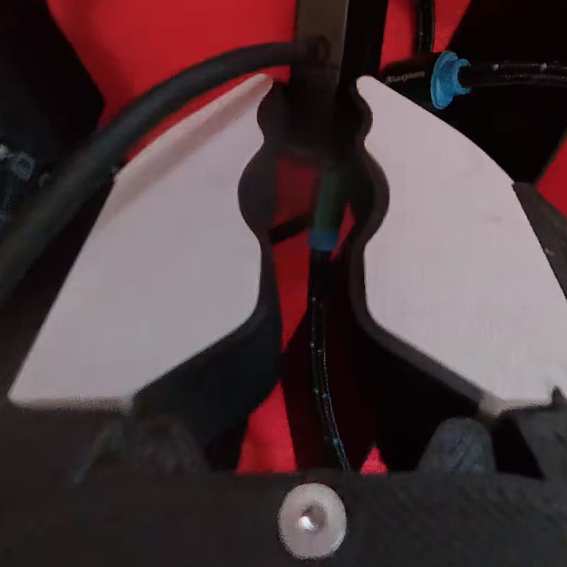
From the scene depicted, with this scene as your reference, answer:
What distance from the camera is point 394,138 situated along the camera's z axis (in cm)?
10.1

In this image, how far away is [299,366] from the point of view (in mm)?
242

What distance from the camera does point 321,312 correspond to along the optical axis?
17.2 cm

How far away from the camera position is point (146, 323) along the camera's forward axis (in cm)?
7.6

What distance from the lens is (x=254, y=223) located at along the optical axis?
10.5cm

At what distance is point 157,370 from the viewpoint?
72 mm
